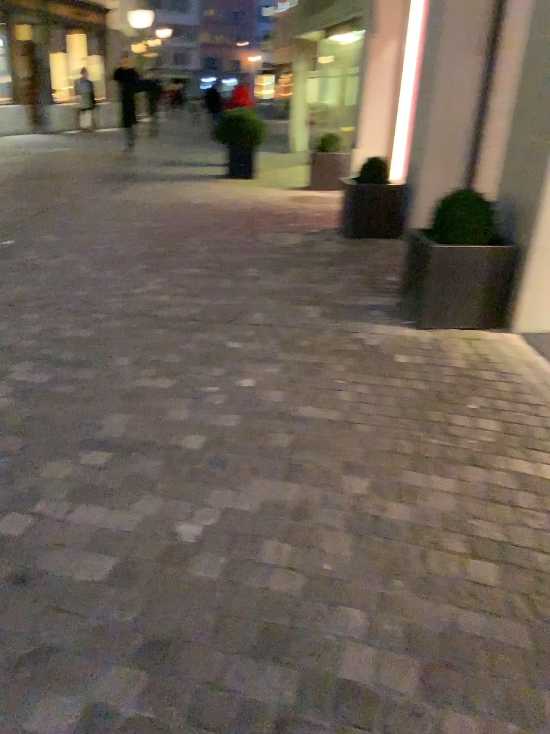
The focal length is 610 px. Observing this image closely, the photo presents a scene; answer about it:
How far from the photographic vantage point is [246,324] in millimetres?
3598

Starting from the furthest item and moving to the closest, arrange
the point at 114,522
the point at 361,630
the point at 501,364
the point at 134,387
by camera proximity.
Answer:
the point at 501,364, the point at 134,387, the point at 114,522, the point at 361,630

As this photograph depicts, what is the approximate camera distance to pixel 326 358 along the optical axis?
3172mm

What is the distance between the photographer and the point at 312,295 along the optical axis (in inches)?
163

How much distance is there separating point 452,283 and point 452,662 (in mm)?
2525

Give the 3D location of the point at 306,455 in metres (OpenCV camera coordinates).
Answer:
(0.12, 0.36, 2.29)

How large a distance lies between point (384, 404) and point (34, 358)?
5.61ft

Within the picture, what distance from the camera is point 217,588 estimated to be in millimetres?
1652

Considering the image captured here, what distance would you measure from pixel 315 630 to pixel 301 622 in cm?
4

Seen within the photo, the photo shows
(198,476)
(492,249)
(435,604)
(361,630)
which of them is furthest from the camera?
(492,249)

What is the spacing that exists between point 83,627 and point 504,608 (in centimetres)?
112

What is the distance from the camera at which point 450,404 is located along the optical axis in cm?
276

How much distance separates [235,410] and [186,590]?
104cm

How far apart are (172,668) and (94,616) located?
10.2 inches

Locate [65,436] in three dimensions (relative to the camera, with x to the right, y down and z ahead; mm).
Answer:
(-799, 295, 2336)

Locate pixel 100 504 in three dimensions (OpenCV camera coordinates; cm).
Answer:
(-56, 47, 196)

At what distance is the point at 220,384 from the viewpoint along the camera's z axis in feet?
9.26

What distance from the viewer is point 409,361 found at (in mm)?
3188

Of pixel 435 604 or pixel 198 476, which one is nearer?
pixel 435 604

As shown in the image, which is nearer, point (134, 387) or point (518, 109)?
point (134, 387)

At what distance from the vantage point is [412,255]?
3.68m

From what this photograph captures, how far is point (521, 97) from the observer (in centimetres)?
334

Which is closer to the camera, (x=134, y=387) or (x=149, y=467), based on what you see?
(x=149, y=467)
